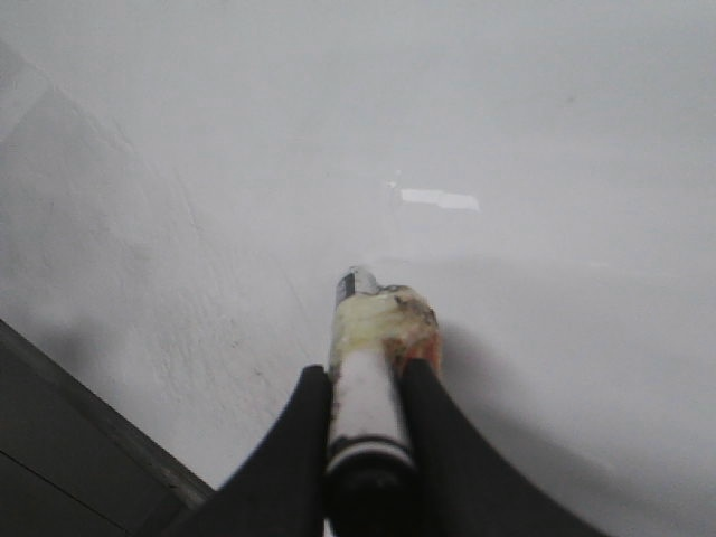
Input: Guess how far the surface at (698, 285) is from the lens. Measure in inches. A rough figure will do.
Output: 5 in
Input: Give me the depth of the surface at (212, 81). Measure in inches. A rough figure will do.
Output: 10 in
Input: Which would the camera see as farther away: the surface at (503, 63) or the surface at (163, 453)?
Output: The surface at (163, 453)
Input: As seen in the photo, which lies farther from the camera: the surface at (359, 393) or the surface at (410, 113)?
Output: The surface at (410, 113)
